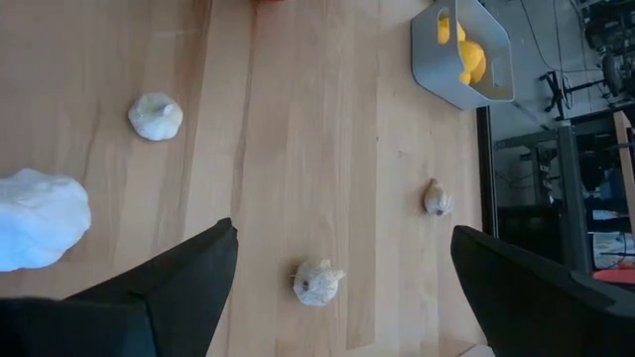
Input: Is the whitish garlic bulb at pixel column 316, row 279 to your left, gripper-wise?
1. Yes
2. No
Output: 1. Yes
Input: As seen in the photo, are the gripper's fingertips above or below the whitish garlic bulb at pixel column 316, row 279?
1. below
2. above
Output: 2. above
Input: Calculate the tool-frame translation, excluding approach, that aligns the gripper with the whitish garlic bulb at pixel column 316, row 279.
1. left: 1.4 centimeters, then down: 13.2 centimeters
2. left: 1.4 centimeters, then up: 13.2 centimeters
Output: 1. left: 1.4 centimeters, then down: 13.2 centimeters
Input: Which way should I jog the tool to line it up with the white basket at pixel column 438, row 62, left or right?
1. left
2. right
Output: 2. right
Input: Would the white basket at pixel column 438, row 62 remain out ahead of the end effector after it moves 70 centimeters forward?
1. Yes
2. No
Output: 2. No
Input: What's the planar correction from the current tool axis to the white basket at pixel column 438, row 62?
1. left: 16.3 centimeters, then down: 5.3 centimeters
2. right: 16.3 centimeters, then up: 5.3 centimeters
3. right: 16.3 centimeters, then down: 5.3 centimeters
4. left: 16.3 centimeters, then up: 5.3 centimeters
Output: 2. right: 16.3 centimeters, then up: 5.3 centimeters
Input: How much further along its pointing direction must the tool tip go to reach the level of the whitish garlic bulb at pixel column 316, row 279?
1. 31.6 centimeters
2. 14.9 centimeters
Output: 2. 14.9 centimeters
